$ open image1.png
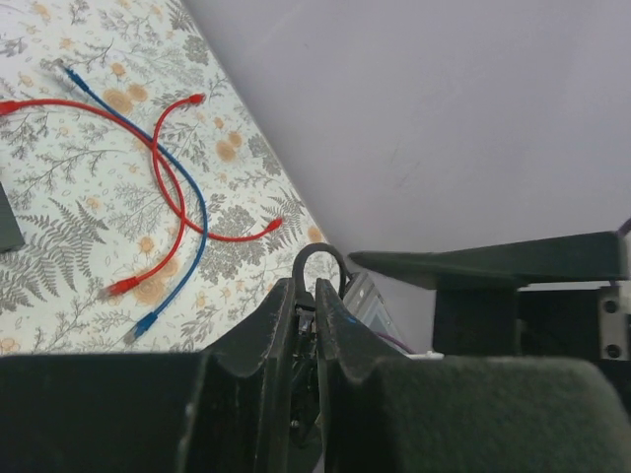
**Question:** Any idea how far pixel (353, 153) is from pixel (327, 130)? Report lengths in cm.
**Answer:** 6.5 cm

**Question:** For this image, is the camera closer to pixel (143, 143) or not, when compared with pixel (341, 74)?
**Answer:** yep

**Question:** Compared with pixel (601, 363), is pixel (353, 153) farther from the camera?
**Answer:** yep

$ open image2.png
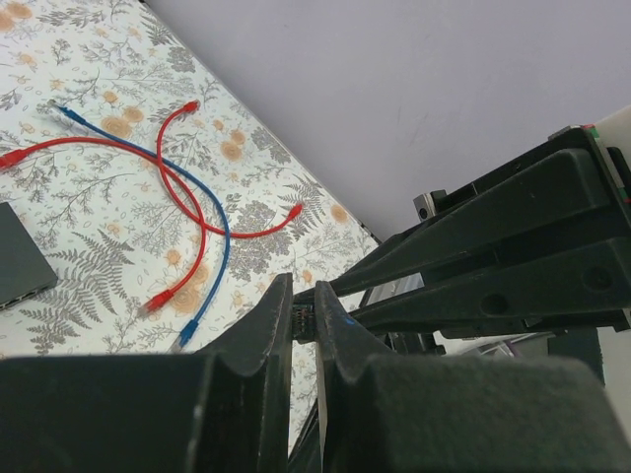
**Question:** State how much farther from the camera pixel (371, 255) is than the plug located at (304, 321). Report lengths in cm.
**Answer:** 4.0 cm

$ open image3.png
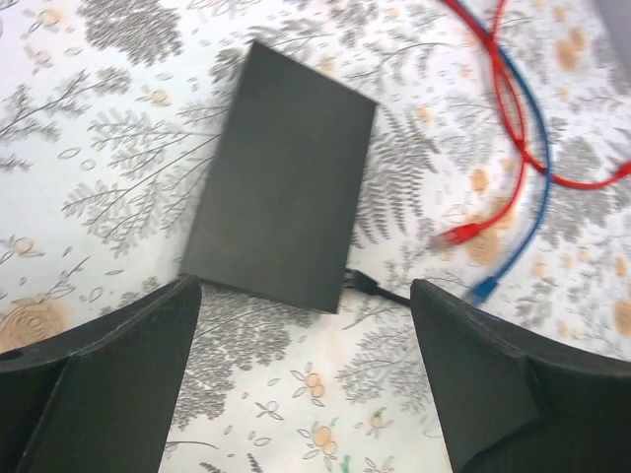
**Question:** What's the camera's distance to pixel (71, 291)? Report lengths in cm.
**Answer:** 20.8 cm

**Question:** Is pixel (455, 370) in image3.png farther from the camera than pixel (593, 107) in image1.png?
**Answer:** nope

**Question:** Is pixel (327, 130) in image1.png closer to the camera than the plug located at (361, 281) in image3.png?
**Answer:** nope

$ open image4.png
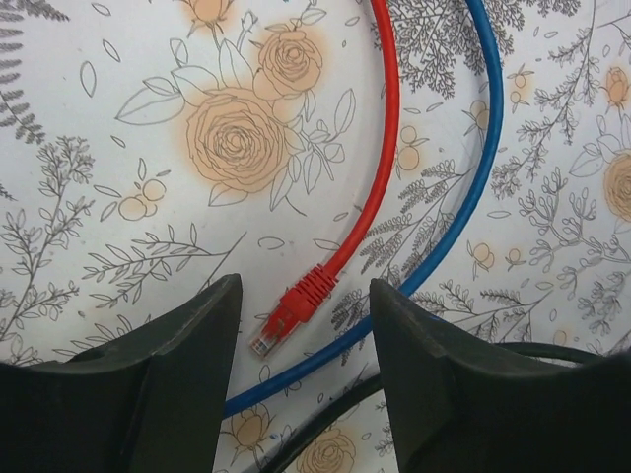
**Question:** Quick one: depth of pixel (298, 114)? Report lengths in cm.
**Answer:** 16.2 cm

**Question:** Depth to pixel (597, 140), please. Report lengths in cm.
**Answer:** 21.0 cm

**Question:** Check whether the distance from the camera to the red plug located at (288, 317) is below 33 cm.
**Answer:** yep

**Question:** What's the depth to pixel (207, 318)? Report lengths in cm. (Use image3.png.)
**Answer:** 23.6 cm

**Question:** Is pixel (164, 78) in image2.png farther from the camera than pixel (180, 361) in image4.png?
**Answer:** yep

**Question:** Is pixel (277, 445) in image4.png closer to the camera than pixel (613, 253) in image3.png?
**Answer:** yep

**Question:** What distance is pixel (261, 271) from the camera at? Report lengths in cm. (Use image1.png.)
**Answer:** 64.0 cm

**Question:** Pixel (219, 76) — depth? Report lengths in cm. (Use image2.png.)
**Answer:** 75.5 cm

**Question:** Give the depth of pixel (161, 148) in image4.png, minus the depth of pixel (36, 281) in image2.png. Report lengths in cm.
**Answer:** -24.0 cm

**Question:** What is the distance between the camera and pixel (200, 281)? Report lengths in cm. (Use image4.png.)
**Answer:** 15.3 cm

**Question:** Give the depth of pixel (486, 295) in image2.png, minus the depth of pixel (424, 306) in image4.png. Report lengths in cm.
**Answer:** -3.8 cm

